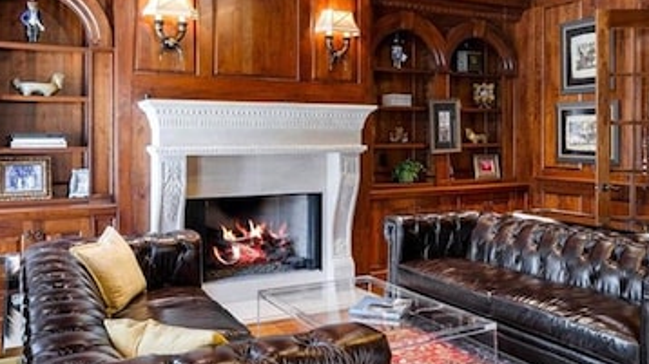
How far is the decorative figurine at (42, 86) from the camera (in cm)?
438.9
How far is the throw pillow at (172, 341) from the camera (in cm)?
177.9
